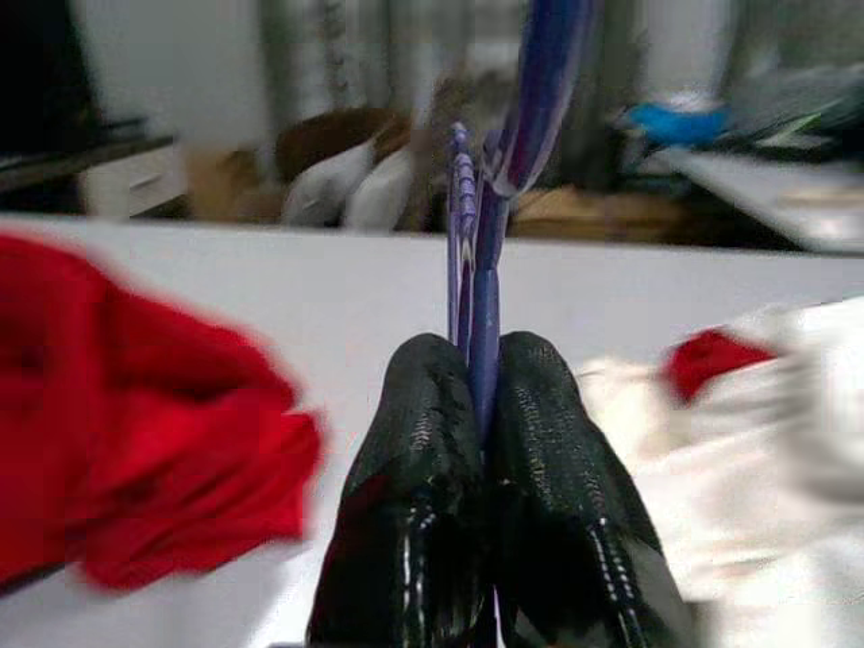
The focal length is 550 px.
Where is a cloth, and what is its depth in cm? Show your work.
Location: (712, 354)
Endpoints: (669, 381), (743, 342)
Size in pixels = sqrt((743 - 669)**2 + (381 - 342)**2) = 84 px
Physical size ~ 5.2 cm
Distance = focal length * physical size / size in pixels = 550 * 5.2 / 84 = 34.0 cm
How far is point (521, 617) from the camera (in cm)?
6.3
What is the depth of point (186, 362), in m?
0.279
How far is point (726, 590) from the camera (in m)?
0.220
